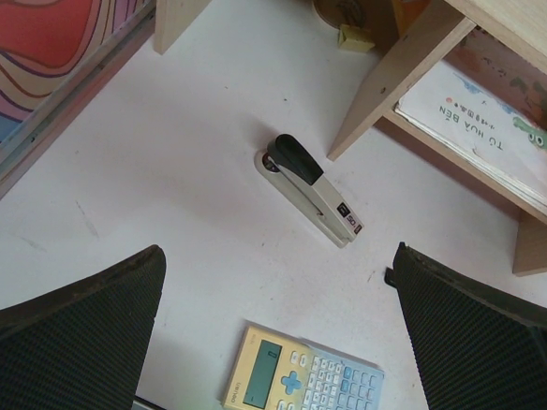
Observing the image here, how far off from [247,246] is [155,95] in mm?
207

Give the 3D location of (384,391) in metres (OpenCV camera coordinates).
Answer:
(0.123, 0.208, 0.400)

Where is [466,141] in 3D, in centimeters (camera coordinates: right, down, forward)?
(20.1, -6.6, 37.6)

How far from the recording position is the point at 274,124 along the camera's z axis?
47.3 cm

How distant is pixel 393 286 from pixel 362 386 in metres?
0.125

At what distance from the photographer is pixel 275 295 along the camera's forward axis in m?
0.399

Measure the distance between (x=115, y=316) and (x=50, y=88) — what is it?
430 mm

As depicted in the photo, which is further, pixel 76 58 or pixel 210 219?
pixel 76 58

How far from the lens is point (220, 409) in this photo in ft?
1.131

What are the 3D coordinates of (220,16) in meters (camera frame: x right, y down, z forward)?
(-0.072, -0.258, 0.505)

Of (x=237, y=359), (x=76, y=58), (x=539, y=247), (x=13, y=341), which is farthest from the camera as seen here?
(x=539, y=247)

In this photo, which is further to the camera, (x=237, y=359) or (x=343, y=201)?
(x=343, y=201)

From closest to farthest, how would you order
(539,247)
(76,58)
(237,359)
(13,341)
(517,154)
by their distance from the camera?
(13,341), (237,359), (517,154), (76,58), (539,247)

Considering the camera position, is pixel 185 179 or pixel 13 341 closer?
pixel 13 341

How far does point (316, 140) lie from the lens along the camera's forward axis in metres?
0.486

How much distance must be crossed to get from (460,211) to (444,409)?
0.483 meters

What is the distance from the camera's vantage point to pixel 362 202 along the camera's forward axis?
47.7 cm

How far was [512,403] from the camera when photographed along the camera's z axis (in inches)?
2.82

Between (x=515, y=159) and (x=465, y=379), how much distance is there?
0.380 meters

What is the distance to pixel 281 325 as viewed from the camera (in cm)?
39.0

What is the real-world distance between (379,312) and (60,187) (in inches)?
14.67

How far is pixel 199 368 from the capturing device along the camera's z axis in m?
0.351

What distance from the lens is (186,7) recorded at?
44.3 centimetres
